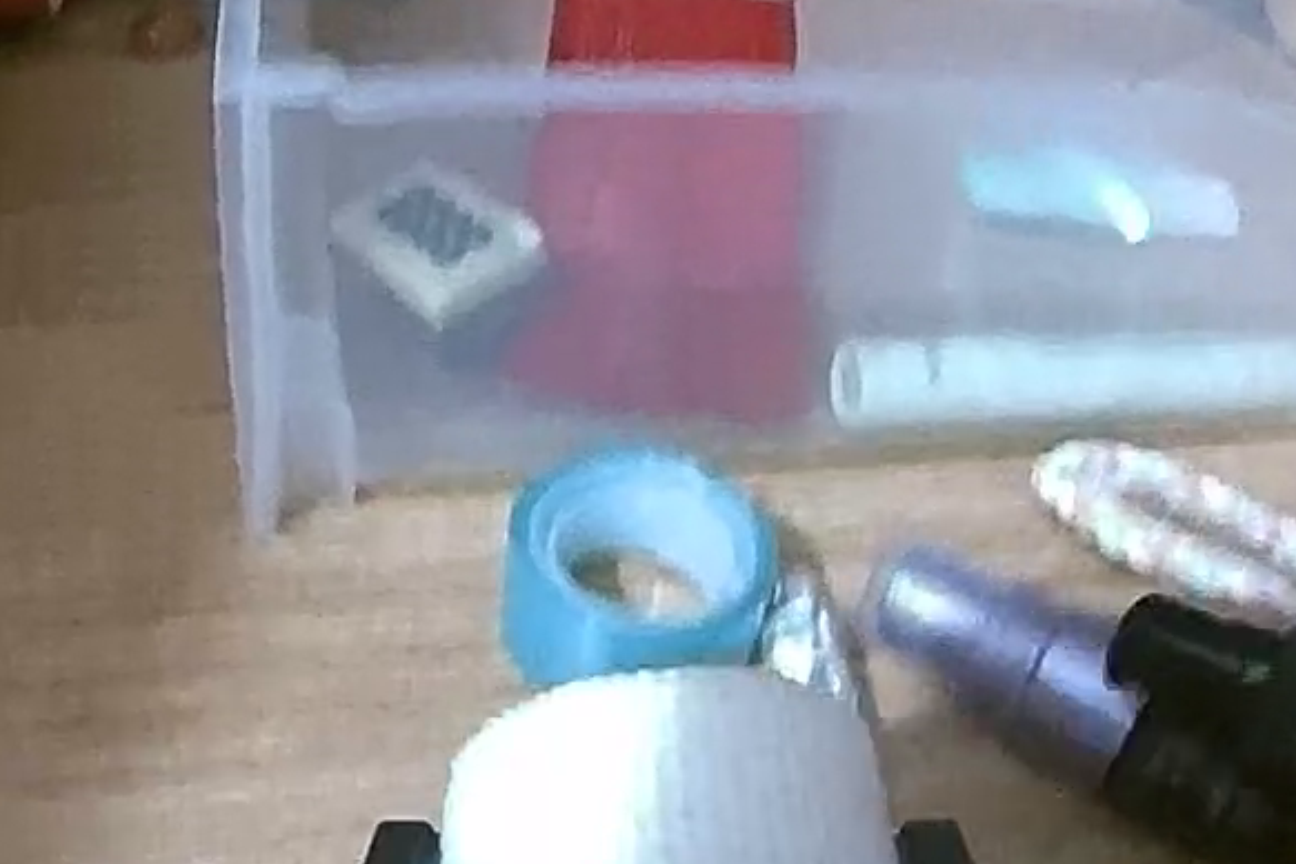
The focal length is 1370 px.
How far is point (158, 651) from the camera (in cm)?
18.8
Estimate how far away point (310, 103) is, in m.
0.157
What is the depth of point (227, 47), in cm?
15.8
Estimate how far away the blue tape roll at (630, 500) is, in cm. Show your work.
Real size ~ 4.0 cm
Edge pixels: (504, 578), (775, 543)
Apparent size = sqrt((775 - 504)**2 + (578 - 543)**2) = 273 px
Distance from the camera = focal length * real size / apparent size = 1370 * 4.0 / 273 = 20.1 cm
